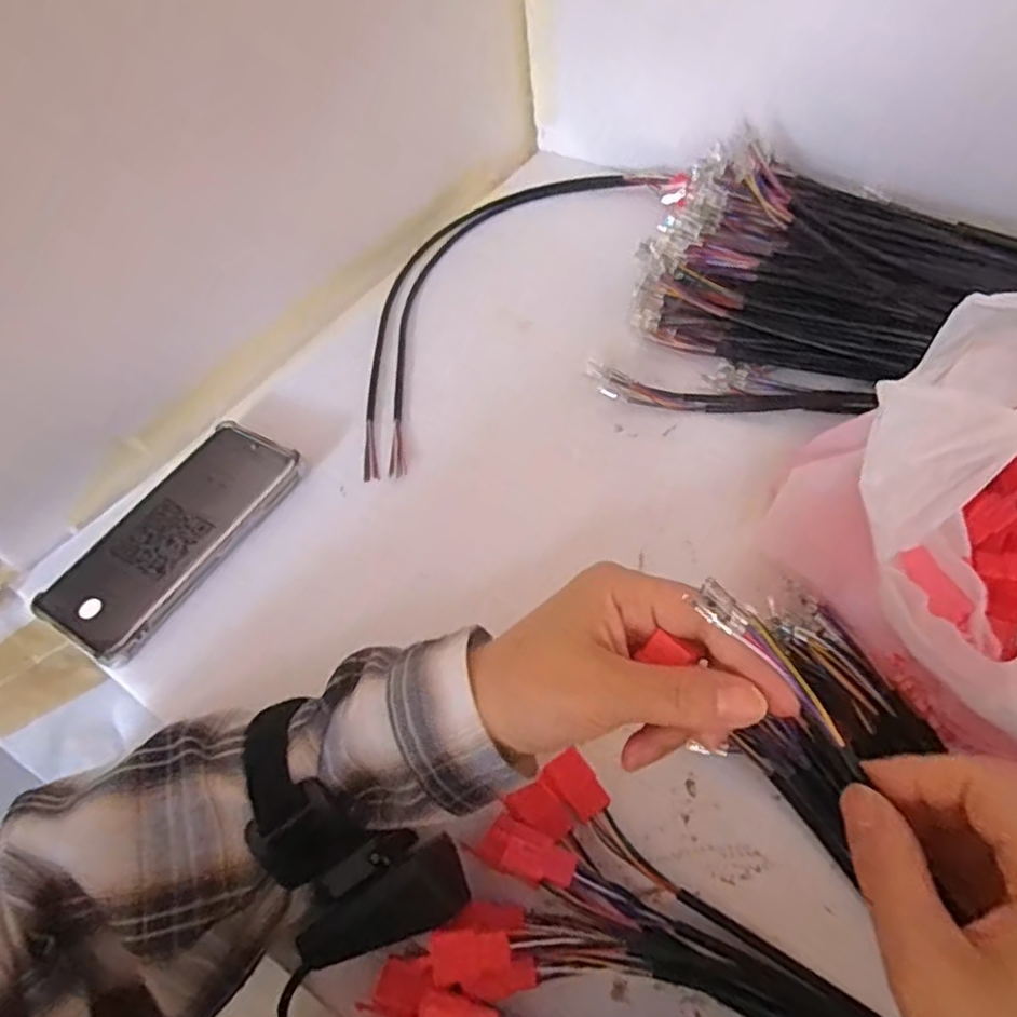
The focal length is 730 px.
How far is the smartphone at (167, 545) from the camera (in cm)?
44.1
